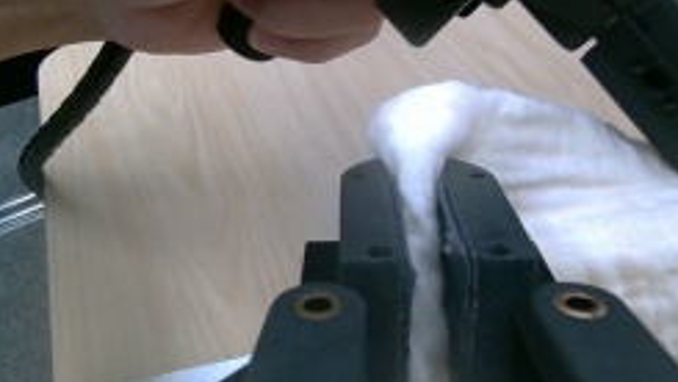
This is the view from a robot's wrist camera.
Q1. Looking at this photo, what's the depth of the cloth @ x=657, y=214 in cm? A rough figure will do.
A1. about 12 centimetres

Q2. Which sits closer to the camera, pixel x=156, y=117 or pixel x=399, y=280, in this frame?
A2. pixel x=399, y=280

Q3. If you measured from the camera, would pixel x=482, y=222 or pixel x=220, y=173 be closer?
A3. pixel x=482, y=222

